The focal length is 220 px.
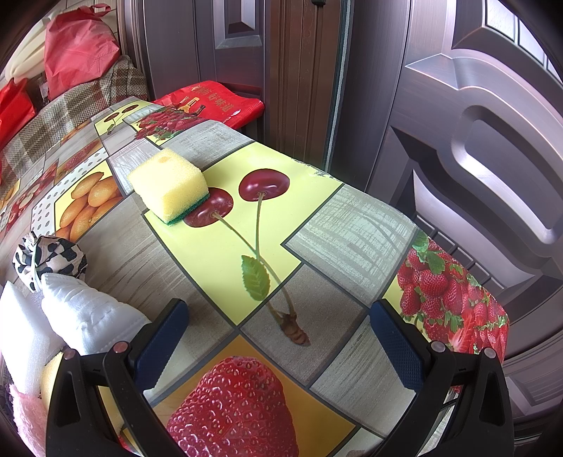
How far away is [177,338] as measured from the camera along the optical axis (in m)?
0.09

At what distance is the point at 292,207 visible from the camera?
15.0 centimetres

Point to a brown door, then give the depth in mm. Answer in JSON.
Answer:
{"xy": [304, 76], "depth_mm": 238}

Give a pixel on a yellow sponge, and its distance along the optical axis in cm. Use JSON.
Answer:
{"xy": [169, 186], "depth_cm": 12.8}

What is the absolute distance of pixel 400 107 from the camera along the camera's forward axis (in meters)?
0.28

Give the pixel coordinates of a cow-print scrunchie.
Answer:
[49, 260]

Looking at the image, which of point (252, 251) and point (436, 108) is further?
point (436, 108)

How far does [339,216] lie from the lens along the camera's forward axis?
145mm

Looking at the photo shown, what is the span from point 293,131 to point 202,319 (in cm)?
31.2

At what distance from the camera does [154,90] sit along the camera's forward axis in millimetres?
492

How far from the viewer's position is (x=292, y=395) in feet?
0.29

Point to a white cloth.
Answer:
(88, 316)

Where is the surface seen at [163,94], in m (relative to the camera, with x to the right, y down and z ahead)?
(-0.380, -0.476, 0.526)

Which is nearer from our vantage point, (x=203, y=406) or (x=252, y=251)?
(x=203, y=406)

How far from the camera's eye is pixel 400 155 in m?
0.34

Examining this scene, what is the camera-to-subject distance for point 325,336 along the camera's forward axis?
4.10 inches

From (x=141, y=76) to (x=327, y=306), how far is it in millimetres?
766

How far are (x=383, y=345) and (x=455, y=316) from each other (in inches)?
2.57

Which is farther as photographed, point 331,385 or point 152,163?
point 152,163

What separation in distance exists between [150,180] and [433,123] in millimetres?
393

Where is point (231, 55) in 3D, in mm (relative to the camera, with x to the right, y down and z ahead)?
(-132, -516, 436)
